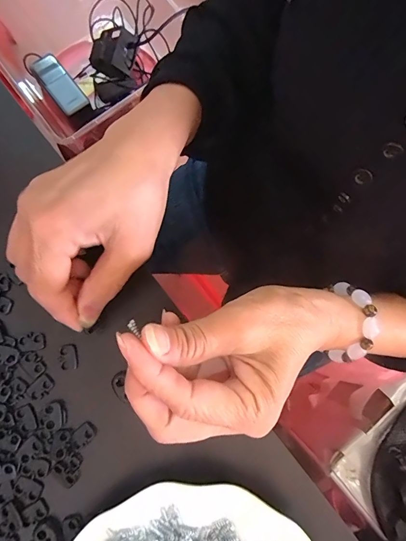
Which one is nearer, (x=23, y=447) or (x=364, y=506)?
(x=23, y=447)

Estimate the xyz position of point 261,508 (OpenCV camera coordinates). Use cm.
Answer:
(3.6, 14.8, 21.9)

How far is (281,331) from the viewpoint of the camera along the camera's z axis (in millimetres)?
185

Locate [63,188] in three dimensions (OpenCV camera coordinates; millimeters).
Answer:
(-77, -45, 195)

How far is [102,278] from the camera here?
0.219 meters

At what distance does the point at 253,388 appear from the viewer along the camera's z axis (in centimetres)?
17.3

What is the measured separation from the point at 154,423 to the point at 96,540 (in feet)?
0.337

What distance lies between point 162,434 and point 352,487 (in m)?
0.480

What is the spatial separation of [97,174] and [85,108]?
21.97 inches

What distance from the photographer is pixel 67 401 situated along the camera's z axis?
0.819ft

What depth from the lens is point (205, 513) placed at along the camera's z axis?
222 mm

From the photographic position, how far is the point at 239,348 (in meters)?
0.183

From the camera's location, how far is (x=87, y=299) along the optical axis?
8.79 inches

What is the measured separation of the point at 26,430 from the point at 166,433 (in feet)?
0.397

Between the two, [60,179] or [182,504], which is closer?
[60,179]

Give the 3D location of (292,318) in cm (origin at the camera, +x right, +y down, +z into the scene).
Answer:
(4.9, 2.6, 19.2)

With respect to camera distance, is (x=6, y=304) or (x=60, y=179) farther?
(x=6, y=304)

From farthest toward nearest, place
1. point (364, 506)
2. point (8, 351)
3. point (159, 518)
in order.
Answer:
point (364, 506), point (8, 351), point (159, 518)

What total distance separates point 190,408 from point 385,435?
0.493 meters

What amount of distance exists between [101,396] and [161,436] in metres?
0.095

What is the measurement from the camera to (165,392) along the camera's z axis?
0.160m

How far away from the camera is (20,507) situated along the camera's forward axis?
233mm

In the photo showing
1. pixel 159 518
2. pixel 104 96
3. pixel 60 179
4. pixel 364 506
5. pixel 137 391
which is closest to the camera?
pixel 137 391
